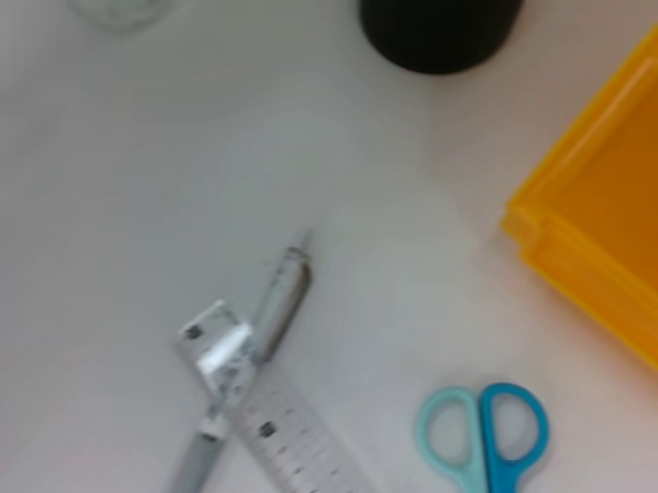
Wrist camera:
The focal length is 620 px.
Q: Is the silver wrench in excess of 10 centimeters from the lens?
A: no silver wrench in this image
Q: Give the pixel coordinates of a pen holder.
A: column 438, row 26
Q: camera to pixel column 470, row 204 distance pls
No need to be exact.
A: 28 centimeters
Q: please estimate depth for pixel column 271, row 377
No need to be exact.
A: 26 centimeters
